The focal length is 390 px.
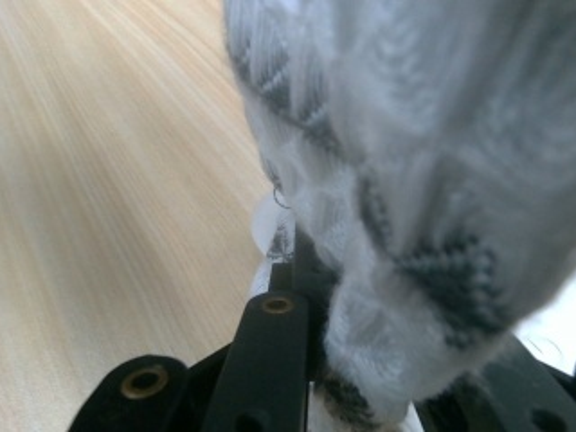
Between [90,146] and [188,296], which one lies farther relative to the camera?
[90,146]

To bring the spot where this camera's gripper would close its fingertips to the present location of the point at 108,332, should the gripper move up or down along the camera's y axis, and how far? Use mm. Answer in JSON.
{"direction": "down", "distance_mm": 36}

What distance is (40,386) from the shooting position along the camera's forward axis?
0.460ft

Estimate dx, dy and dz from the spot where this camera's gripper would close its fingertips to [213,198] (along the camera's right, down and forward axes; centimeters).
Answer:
(-4.6, -1.4, 5.7)

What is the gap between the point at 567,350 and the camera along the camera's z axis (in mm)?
105

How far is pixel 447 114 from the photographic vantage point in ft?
0.14

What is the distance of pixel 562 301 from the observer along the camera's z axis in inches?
4.38

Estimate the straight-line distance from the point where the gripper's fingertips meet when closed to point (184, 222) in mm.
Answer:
79

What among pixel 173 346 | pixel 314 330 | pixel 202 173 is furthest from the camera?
pixel 202 173

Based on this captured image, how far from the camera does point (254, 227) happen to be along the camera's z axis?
0.13 metres

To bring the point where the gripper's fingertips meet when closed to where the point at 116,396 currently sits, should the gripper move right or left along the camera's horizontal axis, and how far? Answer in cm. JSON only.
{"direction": "left", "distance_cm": 4.0}

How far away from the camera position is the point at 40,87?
8.90 inches

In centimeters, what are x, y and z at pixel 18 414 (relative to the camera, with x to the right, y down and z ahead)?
(-9.1, 6.7, 13.7)

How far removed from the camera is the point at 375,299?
0.189ft

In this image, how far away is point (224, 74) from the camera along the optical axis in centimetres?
20.7

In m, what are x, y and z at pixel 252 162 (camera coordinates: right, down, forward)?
(-0.015, -0.024, 0.175)

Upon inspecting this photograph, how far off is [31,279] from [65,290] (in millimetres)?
17

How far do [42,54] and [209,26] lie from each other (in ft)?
0.34

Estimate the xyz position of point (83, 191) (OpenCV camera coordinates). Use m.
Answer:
(-0.092, -0.011, 0.182)

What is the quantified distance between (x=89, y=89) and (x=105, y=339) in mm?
143

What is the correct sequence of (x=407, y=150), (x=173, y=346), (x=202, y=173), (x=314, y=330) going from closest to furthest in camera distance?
1. (x=407, y=150)
2. (x=314, y=330)
3. (x=173, y=346)
4. (x=202, y=173)

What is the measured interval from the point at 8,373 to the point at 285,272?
4.72 inches

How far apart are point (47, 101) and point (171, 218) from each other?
0.380ft

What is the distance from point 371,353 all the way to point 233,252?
10.0cm

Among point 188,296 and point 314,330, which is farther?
point 188,296

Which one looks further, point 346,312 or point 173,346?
point 173,346

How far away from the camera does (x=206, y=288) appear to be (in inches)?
5.86
